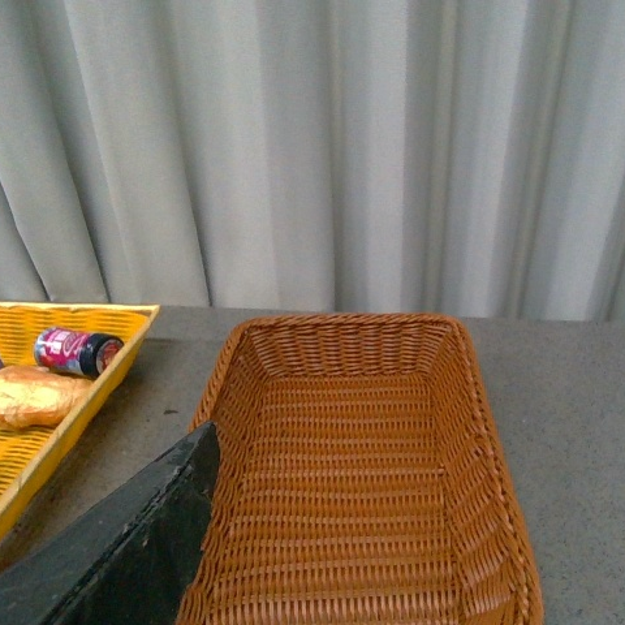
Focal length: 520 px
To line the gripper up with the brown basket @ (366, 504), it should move 1.9 centimeters left and 26.1 centimeters down.
